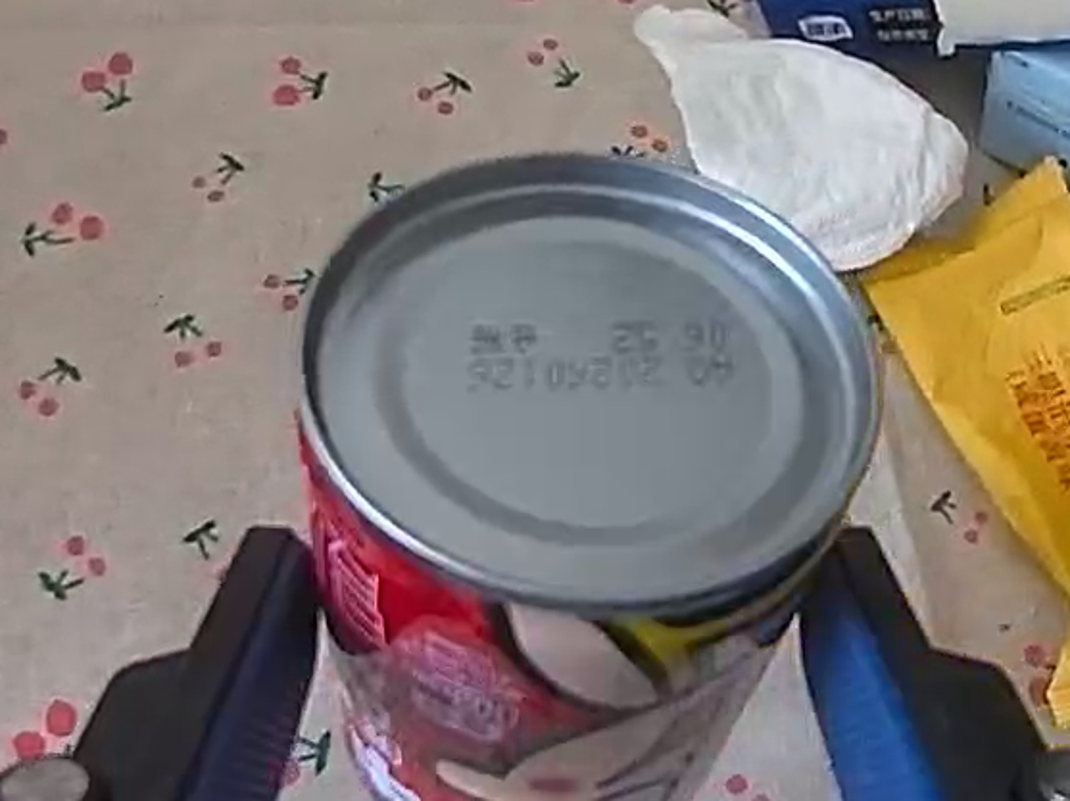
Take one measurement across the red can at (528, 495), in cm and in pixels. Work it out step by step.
Real size: about 4.7 cm
Edges: (305, 384), (786, 624)
Apparent size = sqrt((786 - 305)^2 + (624 - 384)^2) = 538 px
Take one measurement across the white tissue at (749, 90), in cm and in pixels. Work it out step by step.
Real size: about 8.1 cm
Edges: (642, 15), (931, 218)
Apparent size = sqrt((931 - 642)^2 + (218 - 15)^2) = 353 px
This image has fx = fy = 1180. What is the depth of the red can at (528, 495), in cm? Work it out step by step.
Distance = focal length * real size / apparent size = 1180 * 4.7 / 538 = 10.3 cm
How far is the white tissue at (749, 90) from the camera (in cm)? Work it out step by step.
Distance = focal length * real size / apparent size = 1180 * 8.1 / 353 = 27.1 cm
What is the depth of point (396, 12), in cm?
28.5
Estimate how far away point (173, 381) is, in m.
0.227
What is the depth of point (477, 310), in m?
0.108
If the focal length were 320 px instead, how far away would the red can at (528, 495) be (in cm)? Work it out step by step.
Distance = focal length * real size / apparent size = 320 * 4.7 / 538 = 2.8 cm
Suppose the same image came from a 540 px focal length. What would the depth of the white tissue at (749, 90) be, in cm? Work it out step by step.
Distance = focal length * real size / apparent size = 540 * 8.1 / 353 = 12.4 cm
